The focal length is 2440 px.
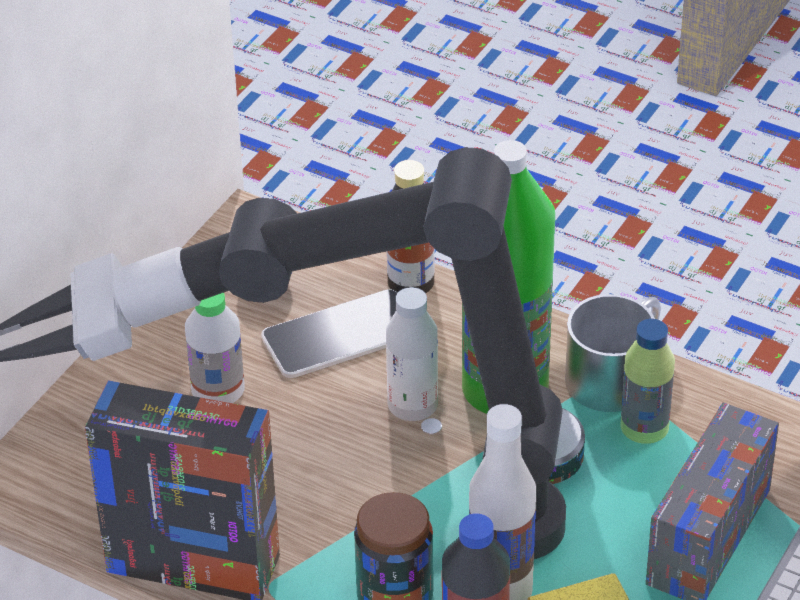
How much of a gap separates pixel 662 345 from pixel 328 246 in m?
0.38

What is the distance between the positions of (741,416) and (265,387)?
0.49 metres

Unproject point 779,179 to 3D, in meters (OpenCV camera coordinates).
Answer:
(0.639, -0.203, 4.113)

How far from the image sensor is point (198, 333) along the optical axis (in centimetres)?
239.7

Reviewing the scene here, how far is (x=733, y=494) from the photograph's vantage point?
2233 millimetres

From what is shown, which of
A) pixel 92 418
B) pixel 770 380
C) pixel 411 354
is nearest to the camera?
pixel 92 418

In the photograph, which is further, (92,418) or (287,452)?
(287,452)

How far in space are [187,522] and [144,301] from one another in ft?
0.67

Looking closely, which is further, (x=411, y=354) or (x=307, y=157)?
(x=307, y=157)

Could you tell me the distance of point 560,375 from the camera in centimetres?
248.2

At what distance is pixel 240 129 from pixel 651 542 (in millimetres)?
2119

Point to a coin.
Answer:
[431,426]

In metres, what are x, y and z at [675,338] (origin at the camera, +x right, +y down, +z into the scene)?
(0.433, 0.061, 3.841)

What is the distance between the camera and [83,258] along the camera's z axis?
2451mm

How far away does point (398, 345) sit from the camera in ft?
7.78

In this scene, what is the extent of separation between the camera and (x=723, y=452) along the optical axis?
2271 millimetres

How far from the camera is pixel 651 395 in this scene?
2.36 meters

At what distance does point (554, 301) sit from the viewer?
12.815ft
